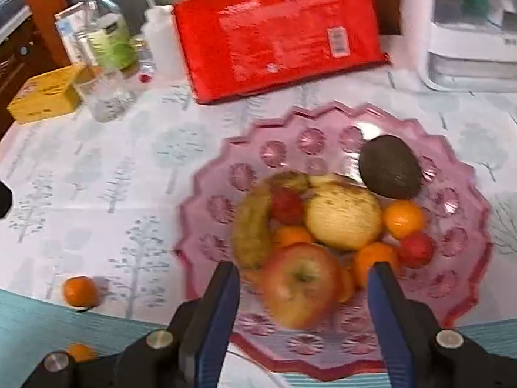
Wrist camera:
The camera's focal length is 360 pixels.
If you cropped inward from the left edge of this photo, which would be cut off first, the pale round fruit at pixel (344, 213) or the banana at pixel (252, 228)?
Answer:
the banana
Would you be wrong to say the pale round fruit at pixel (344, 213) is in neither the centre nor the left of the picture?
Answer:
no
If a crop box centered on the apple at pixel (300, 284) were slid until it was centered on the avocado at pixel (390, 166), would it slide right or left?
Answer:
right
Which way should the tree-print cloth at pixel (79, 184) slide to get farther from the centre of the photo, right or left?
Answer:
left
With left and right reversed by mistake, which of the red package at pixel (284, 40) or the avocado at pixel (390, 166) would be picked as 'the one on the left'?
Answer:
the avocado
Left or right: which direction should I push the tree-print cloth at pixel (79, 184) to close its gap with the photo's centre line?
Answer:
right
